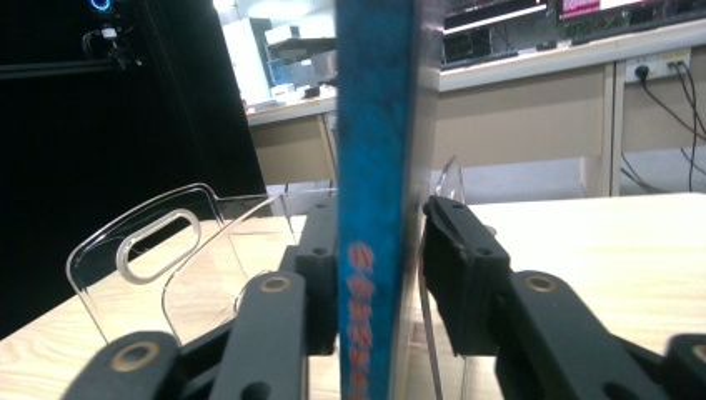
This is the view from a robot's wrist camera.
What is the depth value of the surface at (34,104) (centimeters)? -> roughly 110.7 centimeters
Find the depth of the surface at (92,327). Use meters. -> roughly 0.423 meters
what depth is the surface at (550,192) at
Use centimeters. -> roughly 184.7 centimeters
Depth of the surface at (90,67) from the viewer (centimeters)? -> roughly 124.2 centimeters
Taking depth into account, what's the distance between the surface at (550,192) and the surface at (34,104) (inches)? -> roughly 84.6 inches
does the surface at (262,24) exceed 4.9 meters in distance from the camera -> no
